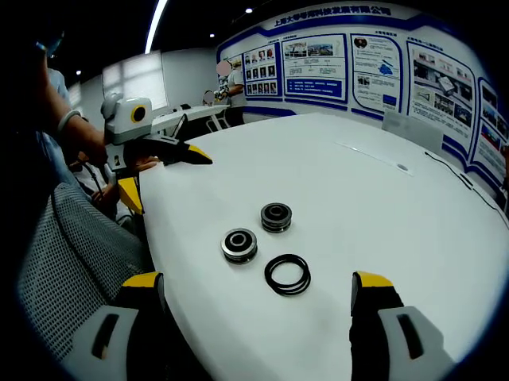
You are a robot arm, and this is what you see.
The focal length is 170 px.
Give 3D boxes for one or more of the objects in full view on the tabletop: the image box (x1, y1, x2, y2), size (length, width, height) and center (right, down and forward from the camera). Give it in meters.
1. metal bearing: [221, 228, 258, 264], [0.038, 0.036, 0.021], [-0.017, 0.064, 0.185] m
2. metal bearing: [261, 202, 292, 233], [0.037, 0.037, 0.021], [0.029, 0.037, 0.219] m

